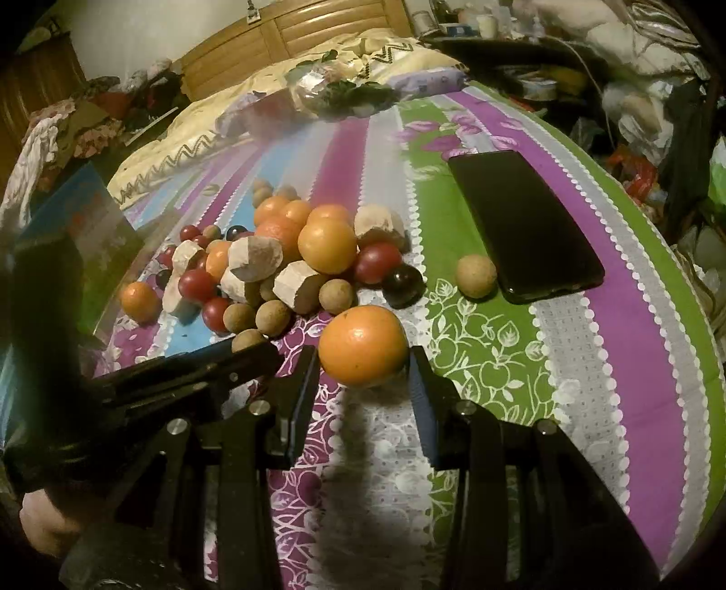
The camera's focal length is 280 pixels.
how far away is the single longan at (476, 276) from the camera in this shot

I'd estimate 0.142 meters.

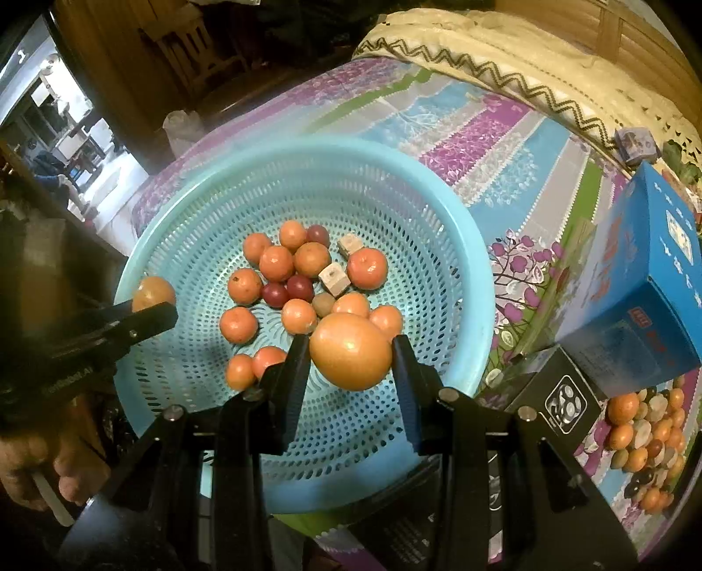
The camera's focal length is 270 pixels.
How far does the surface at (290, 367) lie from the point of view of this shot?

Maybe 0.095 meters.

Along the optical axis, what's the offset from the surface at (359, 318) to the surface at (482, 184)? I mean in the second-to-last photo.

The gap is 0.090 meters.

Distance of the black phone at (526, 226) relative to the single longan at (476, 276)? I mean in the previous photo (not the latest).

Around 0.065 meters, point to point.

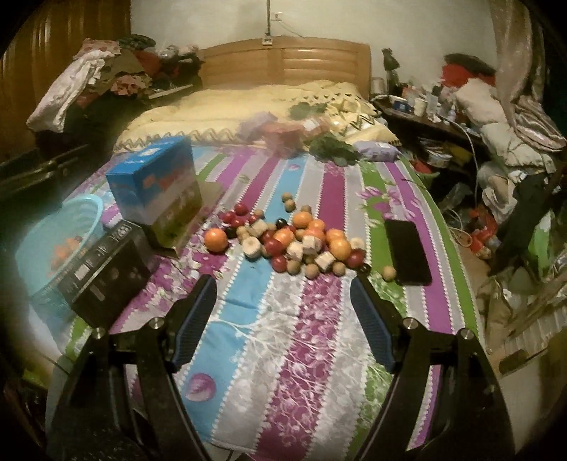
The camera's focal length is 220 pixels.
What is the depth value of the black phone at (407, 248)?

Roughly 0.368 meters.

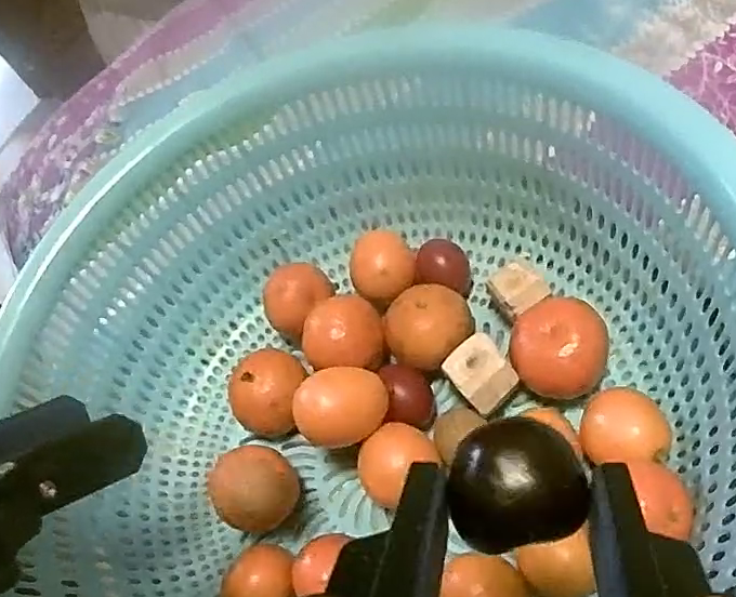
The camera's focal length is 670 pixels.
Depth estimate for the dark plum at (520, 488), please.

Maybe 0.106 meters.

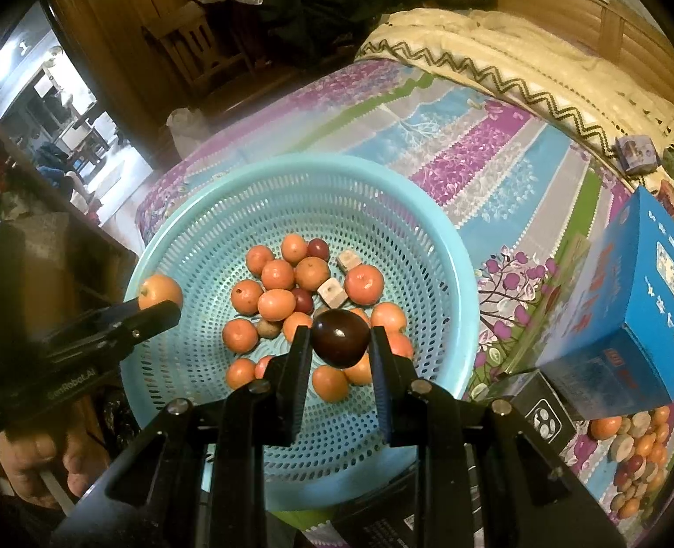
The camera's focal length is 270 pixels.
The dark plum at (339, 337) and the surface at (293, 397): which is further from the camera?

That's the dark plum at (339, 337).

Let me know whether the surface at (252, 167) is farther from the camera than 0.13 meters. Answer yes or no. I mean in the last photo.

Yes

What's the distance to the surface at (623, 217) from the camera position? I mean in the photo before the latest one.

Approximately 0.263 meters.

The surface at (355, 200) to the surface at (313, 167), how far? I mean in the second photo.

0.062 meters

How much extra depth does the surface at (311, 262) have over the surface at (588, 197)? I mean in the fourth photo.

Close to 0.088 meters.

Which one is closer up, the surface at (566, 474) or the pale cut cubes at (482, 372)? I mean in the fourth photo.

The surface at (566, 474) sits closer.

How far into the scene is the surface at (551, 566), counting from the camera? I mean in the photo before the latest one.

Depth: 0.227 meters.

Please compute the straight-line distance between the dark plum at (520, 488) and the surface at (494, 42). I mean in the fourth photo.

Just about 0.222 meters.

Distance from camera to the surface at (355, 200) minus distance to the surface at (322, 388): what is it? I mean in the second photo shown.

My estimate is 0.046 meters.

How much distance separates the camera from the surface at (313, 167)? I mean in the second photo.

The camera is 0.289 meters from the surface at (313, 167).

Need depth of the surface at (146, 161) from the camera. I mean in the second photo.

1.093 meters or so.

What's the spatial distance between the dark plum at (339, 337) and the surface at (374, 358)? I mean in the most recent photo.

My estimate is 0.017 meters.

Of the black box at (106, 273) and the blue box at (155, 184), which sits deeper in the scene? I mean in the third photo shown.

The more distant is the blue box.

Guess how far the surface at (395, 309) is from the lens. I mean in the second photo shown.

Somewhere near 0.251 meters.

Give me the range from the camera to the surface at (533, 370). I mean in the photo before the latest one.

It's roughly 0.273 meters from the lens.

